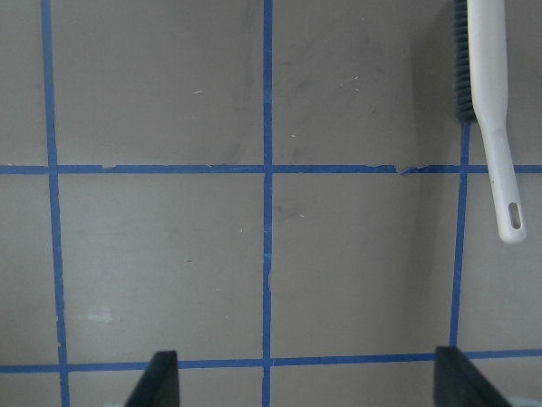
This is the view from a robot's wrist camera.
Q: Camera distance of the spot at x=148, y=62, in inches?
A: 18.5
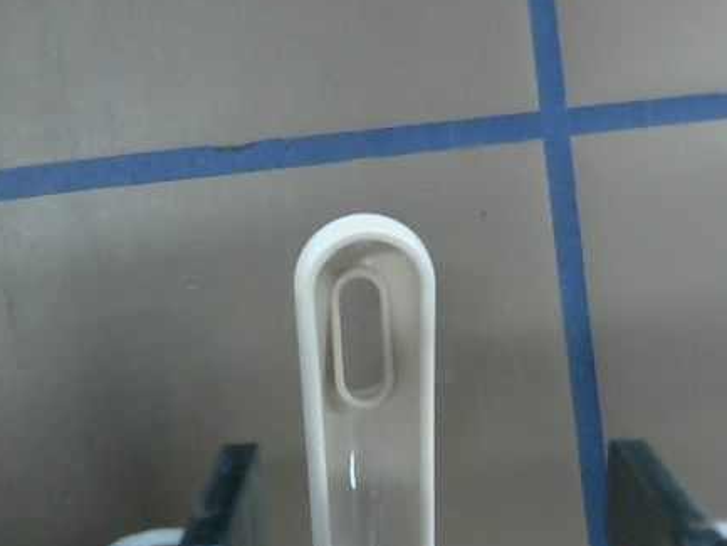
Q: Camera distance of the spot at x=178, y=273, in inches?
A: 10.3
